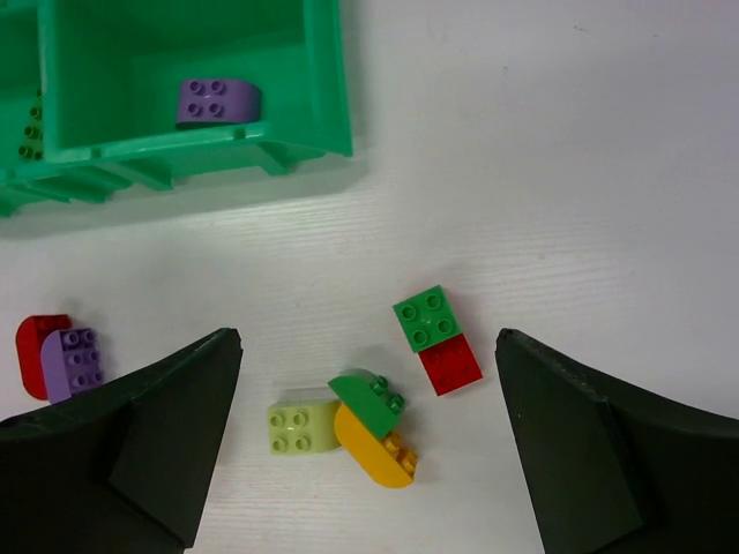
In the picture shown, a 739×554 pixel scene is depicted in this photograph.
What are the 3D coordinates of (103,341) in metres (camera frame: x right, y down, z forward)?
(-0.204, 0.052, 0.352)

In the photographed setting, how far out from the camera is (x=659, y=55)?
0.287 m

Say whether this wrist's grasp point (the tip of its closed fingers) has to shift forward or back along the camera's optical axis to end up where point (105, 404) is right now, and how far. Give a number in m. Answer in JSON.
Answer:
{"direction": "back", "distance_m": 0.063}

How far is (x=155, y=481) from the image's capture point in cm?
9.3

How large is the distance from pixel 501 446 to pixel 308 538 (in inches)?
5.85

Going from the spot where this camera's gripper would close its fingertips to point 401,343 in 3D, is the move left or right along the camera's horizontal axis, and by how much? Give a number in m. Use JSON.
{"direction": "right", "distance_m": 0.024}

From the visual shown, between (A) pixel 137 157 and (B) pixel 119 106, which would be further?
(B) pixel 119 106

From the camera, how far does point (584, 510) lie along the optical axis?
0.088 meters

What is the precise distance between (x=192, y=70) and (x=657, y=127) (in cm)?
32.8

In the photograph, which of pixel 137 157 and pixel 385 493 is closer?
pixel 137 157

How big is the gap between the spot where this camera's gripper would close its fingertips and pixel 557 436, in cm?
6.6

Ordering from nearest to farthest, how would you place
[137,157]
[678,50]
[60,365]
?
[137,157], [678,50], [60,365]

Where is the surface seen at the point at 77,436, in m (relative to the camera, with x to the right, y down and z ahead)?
(-0.044, 0.025, 0.069)

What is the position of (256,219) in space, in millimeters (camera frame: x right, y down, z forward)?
(-79, -40, 333)

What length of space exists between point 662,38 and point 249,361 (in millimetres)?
350

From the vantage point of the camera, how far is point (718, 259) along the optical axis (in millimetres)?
275

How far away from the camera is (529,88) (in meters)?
0.301

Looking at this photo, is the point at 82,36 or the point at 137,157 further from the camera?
the point at 82,36

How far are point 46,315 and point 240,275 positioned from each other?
0.153 m

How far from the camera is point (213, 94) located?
1.037 feet

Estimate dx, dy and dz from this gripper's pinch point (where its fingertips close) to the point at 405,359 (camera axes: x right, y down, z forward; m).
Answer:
(0.027, 0.036, 0.159)

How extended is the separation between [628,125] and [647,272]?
3.75 inches

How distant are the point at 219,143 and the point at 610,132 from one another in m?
0.243

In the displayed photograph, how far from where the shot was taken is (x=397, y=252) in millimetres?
312

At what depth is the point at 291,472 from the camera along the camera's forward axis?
0.319m

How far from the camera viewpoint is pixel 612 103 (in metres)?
0.291

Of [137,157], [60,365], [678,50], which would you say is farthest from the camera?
[60,365]
